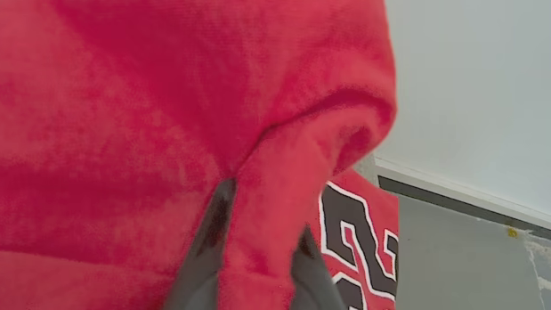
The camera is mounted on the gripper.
Distance of the spot at [494, 306] relative to the spot at [514, 38]?
A) 88.7 centimetres B) 49.6 centimetres C) 158.7 centimetres
B)

Distance of the spot at [419, 53] relative to the spot at [471, 47]?
A) 2.9 centimetres B) 12.9 centimetres C) 6.1 centimetres D) 1.3 centimetres
C)

Distance of the spot at [488, 304] relative to the spot at [536, 167]?
A) 13.5 centimetres B) 25.2 centimetres C) 7.2 centimetres
B)

